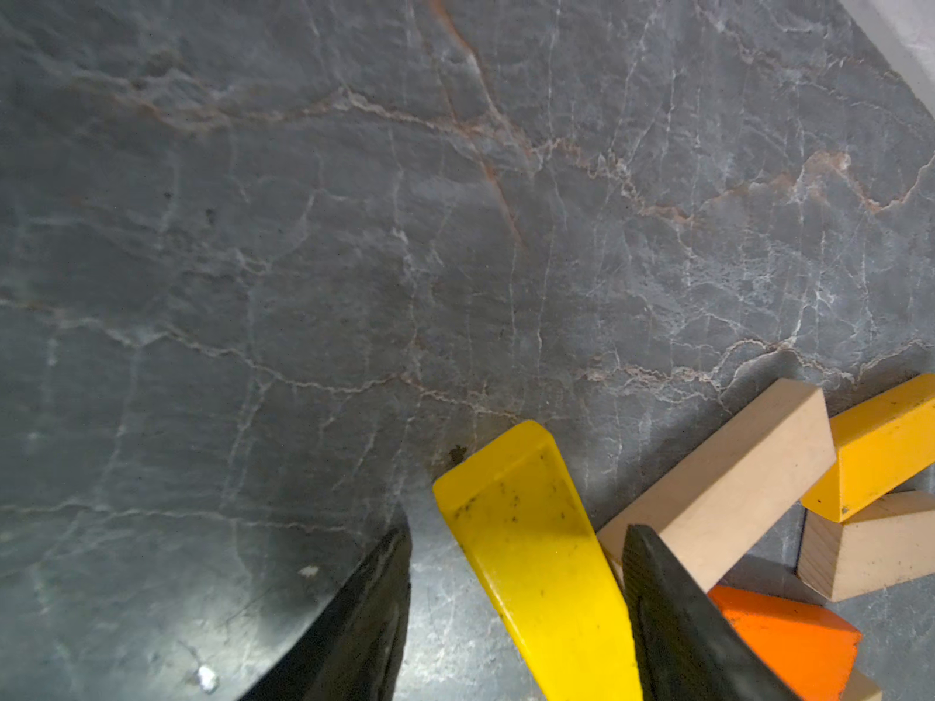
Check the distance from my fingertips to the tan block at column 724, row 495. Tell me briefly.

Approximately 0.066 meters.

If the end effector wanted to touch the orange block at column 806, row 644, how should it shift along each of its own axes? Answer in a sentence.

Travel 0.107 meters right, 0.073 meters down and 0.018 meters forward.

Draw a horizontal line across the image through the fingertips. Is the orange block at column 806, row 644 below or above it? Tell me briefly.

The orange block at column 806, row 644 appears below the fingertips in the image.

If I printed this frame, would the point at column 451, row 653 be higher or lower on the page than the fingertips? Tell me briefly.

The point at column 451, row 653 is lower in the frame.

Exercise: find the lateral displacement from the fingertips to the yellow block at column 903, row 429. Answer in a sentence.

I'd say 0.151 meters right.

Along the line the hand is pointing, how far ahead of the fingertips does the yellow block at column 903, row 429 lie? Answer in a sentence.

That'd be 0.058 meters.

